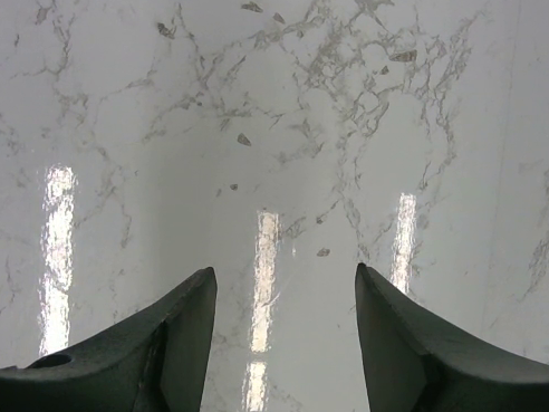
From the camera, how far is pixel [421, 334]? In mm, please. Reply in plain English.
From where the picture was taken, pixel [421, 334] is about 86 mm away.
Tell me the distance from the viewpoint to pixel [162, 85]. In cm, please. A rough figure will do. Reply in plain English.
The distance from the camera to pixel [162, 85] is 29 cm.
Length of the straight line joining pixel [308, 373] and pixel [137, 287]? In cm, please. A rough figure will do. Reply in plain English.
The distance separating pixel [308, 373] and pixel [137, 287] is roughly 15 cm.
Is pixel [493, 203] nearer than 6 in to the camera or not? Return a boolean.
false
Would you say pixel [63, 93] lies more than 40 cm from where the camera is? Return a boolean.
false
